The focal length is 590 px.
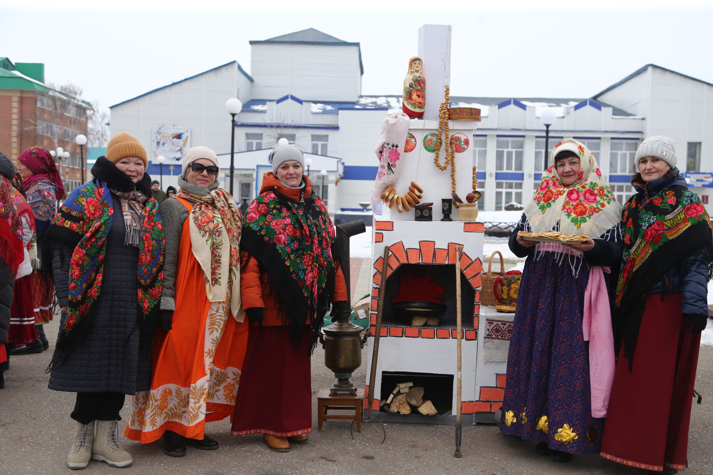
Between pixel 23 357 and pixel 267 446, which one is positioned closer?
pixel 267 446

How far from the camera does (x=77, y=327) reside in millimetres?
3031

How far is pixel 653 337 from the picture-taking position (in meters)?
3.24

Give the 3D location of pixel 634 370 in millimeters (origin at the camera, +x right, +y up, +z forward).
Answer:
(1531, -734, 3270)

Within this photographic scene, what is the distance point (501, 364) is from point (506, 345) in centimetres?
15

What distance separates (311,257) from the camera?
362 cm

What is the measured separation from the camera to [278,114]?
3350 centimetres

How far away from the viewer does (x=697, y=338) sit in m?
3.22

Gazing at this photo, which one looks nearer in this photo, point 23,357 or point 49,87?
point 23,357

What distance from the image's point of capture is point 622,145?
33.5m

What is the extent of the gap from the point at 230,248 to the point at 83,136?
63.5ft

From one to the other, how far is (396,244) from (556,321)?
49.2 inches

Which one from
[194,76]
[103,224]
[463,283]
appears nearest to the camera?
[103,224]

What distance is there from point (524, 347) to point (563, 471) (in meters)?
0.71

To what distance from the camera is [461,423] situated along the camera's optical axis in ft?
12.3

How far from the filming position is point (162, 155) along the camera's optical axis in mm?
32000

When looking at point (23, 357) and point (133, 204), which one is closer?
point (133, 204)

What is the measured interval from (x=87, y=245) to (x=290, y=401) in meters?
1.46

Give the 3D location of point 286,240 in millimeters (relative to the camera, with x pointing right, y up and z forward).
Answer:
(-415, -19, 3516)

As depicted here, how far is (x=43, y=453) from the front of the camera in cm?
340

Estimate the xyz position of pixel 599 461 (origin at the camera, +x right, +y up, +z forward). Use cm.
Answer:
(145, -133, 353)

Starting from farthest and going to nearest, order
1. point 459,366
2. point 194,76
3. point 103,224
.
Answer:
point 194,76
point 459,366
point 103,224

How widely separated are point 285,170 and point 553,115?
1104 centimetres
